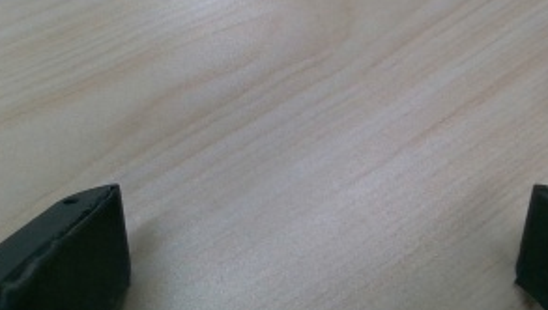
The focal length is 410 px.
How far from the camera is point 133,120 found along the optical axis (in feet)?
0.391

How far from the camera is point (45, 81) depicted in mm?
127

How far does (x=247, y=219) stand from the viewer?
0.341ft

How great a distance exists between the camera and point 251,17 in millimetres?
138

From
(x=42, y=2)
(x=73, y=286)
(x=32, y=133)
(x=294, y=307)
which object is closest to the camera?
(x=73, y=286)

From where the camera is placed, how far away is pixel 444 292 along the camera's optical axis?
9.4 centimetres

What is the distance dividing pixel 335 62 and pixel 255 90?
1.07 inches

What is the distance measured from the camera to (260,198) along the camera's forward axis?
4.19 inches

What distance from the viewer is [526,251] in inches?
3.24

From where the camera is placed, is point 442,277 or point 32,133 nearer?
point 442,277

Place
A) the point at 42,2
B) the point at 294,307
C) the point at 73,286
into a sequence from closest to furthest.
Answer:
the point at 73,286, the point at 294,307, the point at 42,2

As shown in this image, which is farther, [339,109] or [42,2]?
[42,2]

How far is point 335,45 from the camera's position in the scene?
0.431 ft

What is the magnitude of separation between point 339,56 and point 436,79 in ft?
0.100

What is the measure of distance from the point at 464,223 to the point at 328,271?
38 mm

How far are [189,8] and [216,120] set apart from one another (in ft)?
0.156

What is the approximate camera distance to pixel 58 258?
0.062 metres

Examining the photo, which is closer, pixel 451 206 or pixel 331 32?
pixel 451 206

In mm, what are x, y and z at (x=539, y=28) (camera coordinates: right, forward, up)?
(88, 133, 42)

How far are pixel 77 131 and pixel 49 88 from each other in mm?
20

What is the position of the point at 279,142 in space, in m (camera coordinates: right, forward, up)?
(0.002, 0.114, 0.003)

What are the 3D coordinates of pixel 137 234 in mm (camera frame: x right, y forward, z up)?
(-35, 103, -20)
